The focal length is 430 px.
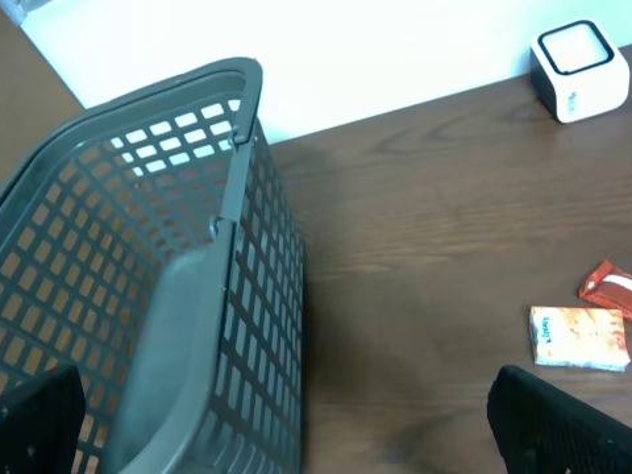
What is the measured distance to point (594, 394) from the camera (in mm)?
397

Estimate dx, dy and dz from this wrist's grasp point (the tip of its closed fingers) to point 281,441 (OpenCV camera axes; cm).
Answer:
(-2.0, 13.1, 24.7)

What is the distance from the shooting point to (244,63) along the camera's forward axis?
0.43 m

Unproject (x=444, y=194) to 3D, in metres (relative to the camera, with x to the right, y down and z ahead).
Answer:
(0.175, -0.059, 0.606)

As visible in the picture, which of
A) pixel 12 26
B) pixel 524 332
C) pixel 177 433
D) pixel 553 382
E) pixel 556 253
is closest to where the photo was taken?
pixel 177 433

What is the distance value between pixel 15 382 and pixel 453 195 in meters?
0.55

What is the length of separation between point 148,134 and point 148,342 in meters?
0.27

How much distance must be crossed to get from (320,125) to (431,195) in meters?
0.29

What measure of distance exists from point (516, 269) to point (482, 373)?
0.13m

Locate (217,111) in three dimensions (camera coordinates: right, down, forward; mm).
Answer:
(-115, -146, 488)

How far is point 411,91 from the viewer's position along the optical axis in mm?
751

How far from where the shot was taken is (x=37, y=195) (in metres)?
0.45

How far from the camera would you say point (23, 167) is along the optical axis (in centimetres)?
43.8

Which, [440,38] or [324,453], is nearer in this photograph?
[324,453]

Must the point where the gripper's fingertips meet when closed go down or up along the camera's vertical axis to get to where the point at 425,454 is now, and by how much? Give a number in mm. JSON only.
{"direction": "down", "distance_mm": 168}

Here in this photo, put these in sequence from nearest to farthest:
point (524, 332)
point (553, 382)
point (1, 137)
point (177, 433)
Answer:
point (177, 433)
point (553, 382)
point (524, 332)
point (1, 137)

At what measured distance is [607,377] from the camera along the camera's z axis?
403 millimetres

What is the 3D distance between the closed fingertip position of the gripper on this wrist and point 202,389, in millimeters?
120

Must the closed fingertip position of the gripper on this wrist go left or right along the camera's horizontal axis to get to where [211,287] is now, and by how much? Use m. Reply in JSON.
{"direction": "left", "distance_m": 0.051}

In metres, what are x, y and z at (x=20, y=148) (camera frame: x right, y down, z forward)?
(-0.445, -0.134, 0.605)

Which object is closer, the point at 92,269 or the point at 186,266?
the point at 92,269

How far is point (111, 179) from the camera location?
534mm

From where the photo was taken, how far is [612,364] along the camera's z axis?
39.2 cm

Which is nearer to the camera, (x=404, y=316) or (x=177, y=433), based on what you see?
(x=177, y=433)

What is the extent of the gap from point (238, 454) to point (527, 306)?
347 mm

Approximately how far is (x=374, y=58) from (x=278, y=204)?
1.292ft

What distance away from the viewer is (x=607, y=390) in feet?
1.30
